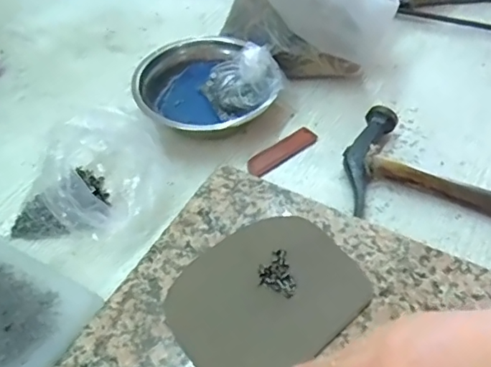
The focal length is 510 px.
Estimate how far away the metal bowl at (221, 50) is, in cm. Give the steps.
Opposite edges: (131, 89), (279, 89)
Real size: about 16.8 cm
Apparent size = 279 - 131 = 148 px
Depth = focal length * real size / apparent size = 510 * 16.8 / 148 = 57.9 cm
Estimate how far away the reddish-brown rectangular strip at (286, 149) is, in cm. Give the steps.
Opposite edges: (249, 171), (312, 132)
Real size: about 8.1 cm
Apparent size = sqrt((312 - 249)^2 + (171 - 132)^2) = 74 px
Depth = focal length * real size / apparent size = 510 * 8.1 / 74 = 55.8 cm
